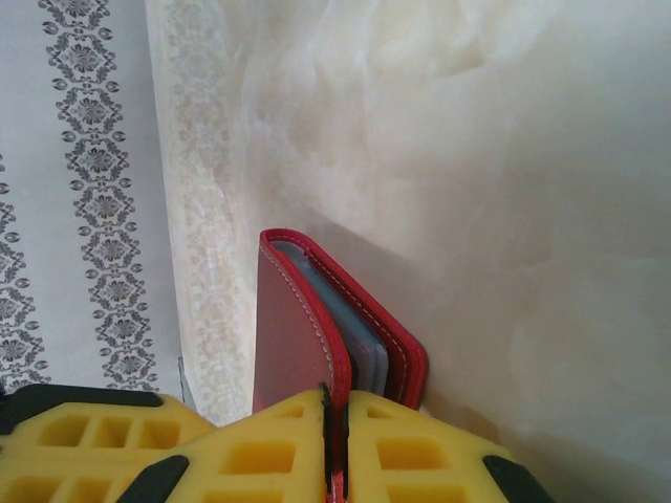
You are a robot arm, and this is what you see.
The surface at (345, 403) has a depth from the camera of 8.4 centimeters.
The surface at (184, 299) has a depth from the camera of 47.5 centimeters.
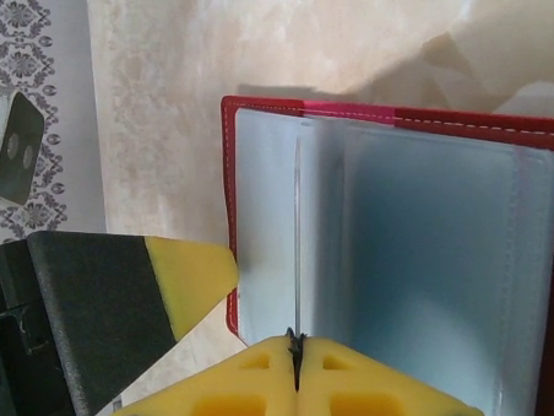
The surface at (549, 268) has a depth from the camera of 8.4 centimeters.
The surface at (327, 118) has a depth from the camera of 14.2 centimeters.
